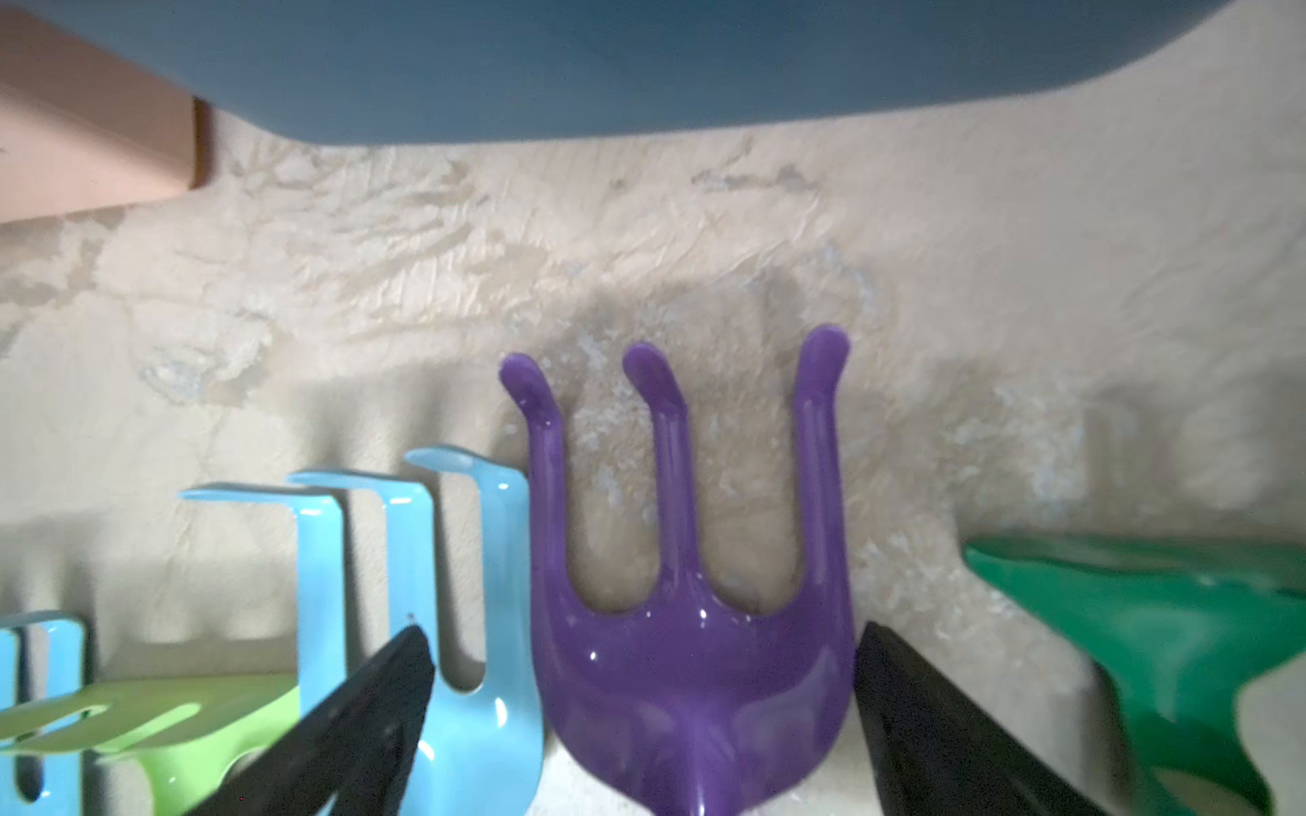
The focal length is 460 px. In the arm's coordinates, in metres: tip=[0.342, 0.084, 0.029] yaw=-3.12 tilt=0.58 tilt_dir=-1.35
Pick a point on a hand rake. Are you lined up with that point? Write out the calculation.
Hand rake: at (689, 678)
Where the gripper would land: (652, 653)
Error right in the picture ≈ 0.008 m
Error up in the picture ≈ -0.004 m
Picture right, in the arm's axes = (cos(yaw), sin(yaw)) = (cos(-3.12), sin(-3.12)) = (-1.000, -0.022)
Picture up, in the arm's axes = (-sin(yaw), cos(yaw)) = (0.022, -1.000)
Move = error right × picture right + error up × picture up = 0.008 × (-1.000, -0.022) + (-0.004) × (0.022, -1.000) = (-0.008, 0.004) m
New position = tip + move = (0.342, 0.084) + (-0.008, 0.004) = (0.334, 0.088) m
Distance to move = √((-0.008)² + 0.004²) = 0.009 m
Lined up (within 0.02 m)? 0.009 < 0.02, so yes
